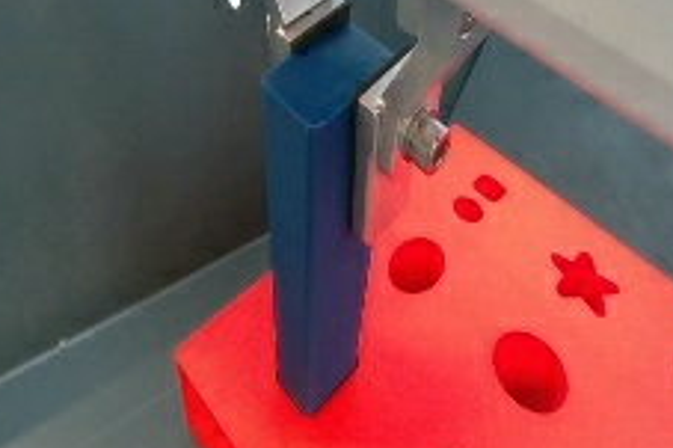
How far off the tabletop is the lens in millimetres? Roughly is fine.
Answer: It's 225 mm up.
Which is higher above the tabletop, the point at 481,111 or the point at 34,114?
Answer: The point at 34,114 is higher.
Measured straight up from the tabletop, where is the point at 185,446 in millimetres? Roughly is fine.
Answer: Its height is 0 mm.
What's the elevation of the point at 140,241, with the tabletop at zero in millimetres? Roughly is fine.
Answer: Its height is 27 mm.
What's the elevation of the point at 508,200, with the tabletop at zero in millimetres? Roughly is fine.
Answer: It's 49 mm up.
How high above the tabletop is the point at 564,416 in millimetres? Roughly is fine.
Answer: It's 49 mm up.
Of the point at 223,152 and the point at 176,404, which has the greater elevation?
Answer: The point at 223,152 is higher.
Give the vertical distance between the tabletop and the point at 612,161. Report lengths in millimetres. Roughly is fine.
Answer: Its height is 47 mm.
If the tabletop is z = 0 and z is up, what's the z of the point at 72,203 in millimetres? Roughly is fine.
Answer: It's 55 mm up.
